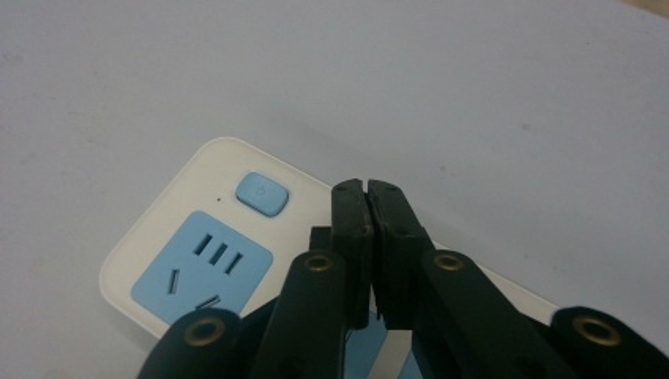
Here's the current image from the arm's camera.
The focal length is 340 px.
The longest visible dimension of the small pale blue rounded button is 19mm.
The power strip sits 112mm from the camera.
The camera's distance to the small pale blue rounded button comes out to 120mm.
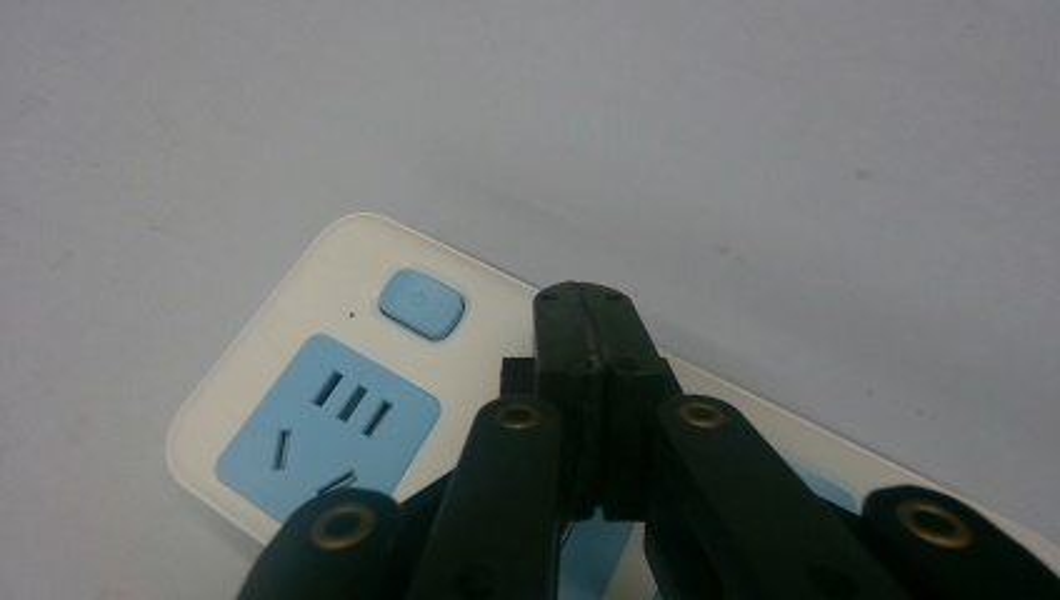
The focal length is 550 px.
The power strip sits 110mm from the camera.
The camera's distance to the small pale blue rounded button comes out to 116mm.
